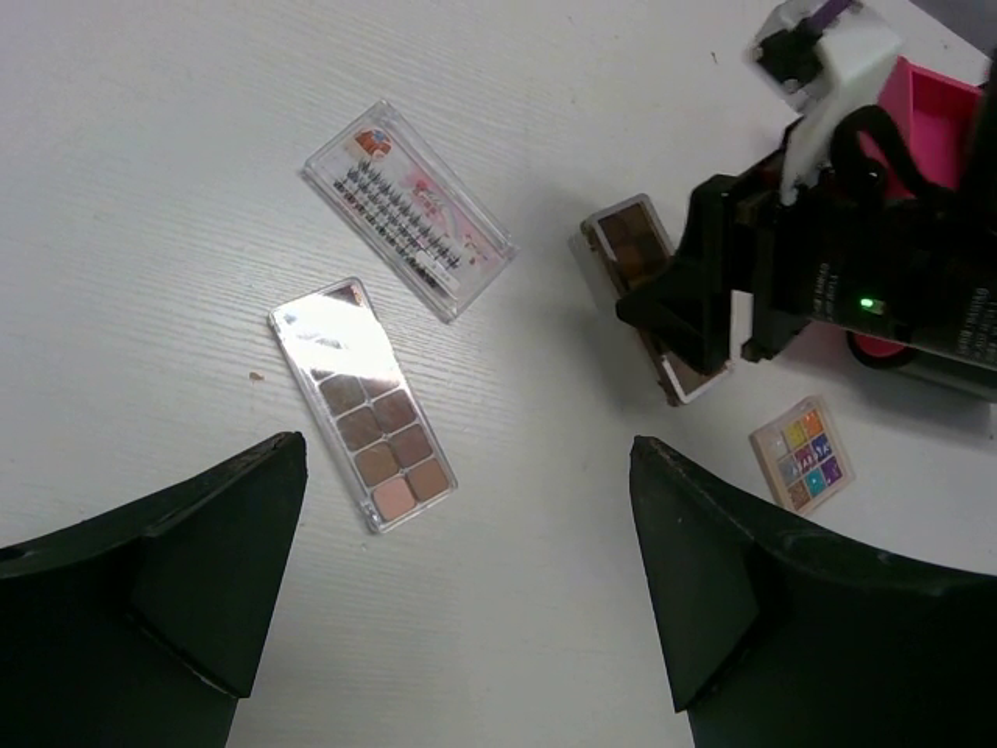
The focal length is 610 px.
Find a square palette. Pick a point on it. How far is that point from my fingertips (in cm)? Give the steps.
Where the fingertips would meet: pixel (464, 449), depth: about 14.9 cm
Square palette: pixel (331, 334), depth: about 32.6 cm
Ahead = object depth - fingertip depth = 32.6 - 14.9 = 17.7 cm
Right of the fingertips: about -7.8 cm
Down from the fingertips: about -4.1 cm
Distance = sqrt(ahead^2 + right^2 + down^2) = sqrt(17.7^2 + (-7.8)^2 + (-4.1)^2) = 19.8 cm
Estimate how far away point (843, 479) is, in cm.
45.8
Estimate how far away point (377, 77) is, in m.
0.354
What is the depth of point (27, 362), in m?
0.275
